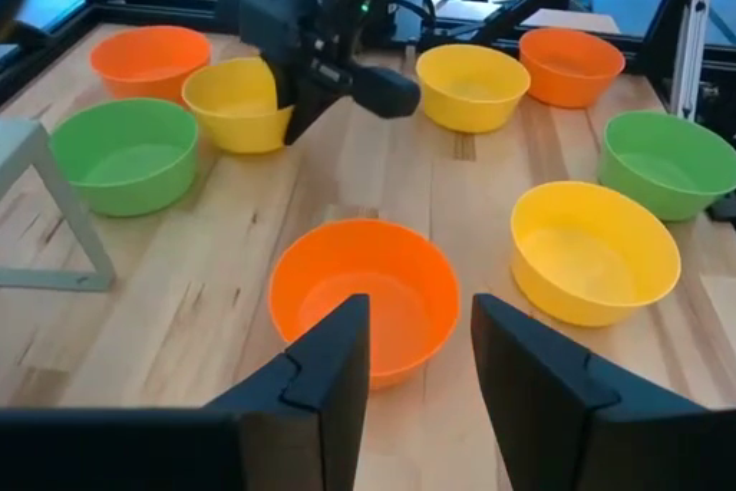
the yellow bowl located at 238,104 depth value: 19.2 in
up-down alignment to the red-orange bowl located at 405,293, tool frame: down by 4.0 in
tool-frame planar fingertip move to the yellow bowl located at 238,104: left by 6.4 in / up by 0.8 in
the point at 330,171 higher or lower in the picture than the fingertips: higher
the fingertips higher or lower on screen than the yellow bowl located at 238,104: lower
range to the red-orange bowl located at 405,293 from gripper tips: 9.4 in
